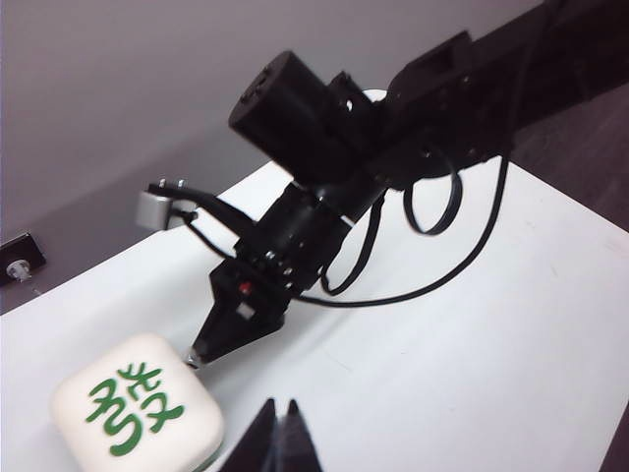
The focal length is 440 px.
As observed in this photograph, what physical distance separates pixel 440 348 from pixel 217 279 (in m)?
0.233

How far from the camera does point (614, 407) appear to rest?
1.335 ft

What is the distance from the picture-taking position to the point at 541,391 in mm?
409

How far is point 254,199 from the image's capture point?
513 millimetres

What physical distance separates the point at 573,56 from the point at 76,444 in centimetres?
36.5

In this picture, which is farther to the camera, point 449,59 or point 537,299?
point 537,299

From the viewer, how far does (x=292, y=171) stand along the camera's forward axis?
30.7 centimetres

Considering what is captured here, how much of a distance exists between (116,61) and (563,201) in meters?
0.682

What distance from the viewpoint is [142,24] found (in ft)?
2.282

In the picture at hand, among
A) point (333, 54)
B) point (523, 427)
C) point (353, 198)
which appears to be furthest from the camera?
point (333, 54)

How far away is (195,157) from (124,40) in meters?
0.302

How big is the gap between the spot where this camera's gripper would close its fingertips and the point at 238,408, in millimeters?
297

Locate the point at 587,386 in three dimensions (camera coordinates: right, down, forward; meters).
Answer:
(0.246, 0.139, 0.417)

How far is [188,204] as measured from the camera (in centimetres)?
31.5

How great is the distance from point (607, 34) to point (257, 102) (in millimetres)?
186

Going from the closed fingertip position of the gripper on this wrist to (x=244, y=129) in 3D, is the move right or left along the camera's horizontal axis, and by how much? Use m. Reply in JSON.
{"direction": "left", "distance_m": 0.041}

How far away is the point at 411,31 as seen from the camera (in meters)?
1.301

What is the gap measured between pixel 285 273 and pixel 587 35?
21.5 cm

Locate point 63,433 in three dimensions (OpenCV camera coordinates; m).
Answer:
(-0.170, 0.128, 0.292)

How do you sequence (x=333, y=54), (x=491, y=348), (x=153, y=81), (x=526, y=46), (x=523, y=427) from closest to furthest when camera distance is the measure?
(x=526, y=46)
(x=523, y=427)
(x=491, y=348)
(x=153, y=81)
(x=333, y=54)

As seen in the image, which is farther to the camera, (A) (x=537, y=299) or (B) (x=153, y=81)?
(B) (x=153, y=81)

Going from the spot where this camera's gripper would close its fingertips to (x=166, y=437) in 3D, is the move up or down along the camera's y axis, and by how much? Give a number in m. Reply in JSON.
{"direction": "down", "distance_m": 0.091}

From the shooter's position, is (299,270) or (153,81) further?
(153,81)

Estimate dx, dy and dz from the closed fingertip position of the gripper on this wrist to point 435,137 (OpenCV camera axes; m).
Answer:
(0.076, -0.097, 0.170)

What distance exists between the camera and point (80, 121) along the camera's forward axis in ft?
2.352

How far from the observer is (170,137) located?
876mm

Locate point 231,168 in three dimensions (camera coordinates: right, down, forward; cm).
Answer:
(-22.0, -16.5, 107.5)
